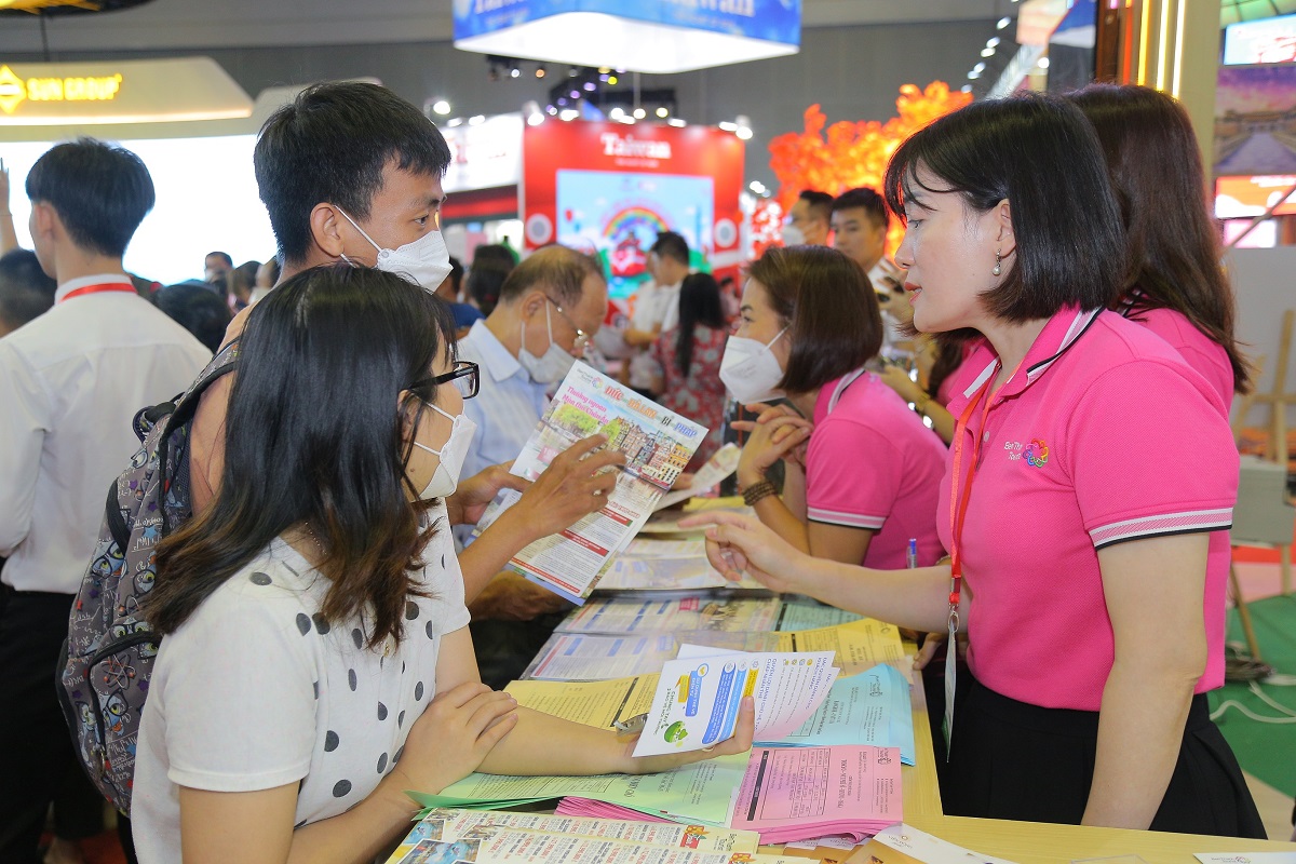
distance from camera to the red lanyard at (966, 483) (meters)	1.55
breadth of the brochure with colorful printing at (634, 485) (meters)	0.20
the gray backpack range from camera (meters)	1.46
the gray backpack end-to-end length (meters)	0.47
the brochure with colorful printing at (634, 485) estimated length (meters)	0.30
